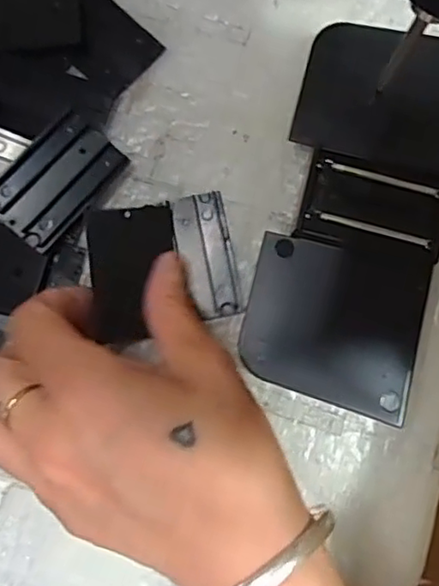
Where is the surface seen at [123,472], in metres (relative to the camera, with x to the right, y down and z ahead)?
(-0.029, 0.055, 0.203)

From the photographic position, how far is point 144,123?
0.282m

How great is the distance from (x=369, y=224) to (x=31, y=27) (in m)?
0.178

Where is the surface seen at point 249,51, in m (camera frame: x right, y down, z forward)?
(0.014, -0.114, 0.281)

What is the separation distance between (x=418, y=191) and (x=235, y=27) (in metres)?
0.119

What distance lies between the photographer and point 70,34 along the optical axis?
279 millimetres

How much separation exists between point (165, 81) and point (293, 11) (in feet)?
0.231

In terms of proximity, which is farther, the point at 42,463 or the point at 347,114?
the point at 347,114

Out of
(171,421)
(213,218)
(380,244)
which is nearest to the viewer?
(171,421)

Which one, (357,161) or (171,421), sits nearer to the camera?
(171,421)

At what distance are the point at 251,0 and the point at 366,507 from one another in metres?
0.235

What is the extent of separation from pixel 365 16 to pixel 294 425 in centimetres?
19.1

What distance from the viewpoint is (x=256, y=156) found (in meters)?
0.278

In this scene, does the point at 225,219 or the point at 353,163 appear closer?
the point at 353,163

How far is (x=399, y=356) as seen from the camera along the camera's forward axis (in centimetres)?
24.8

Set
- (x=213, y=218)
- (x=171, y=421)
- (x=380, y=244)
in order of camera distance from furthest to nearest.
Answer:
(x=213, y=218) → (x=380, y=244) → (x=171, y=421)

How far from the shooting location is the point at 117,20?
28.3 cm

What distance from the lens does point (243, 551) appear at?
0.196 metres

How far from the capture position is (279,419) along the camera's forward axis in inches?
10.63

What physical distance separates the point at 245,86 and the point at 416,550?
21.6cm

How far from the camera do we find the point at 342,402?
0.250 m

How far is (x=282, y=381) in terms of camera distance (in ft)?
0.825

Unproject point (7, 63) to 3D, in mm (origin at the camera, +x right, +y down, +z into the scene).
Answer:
(-96, -104, 275)
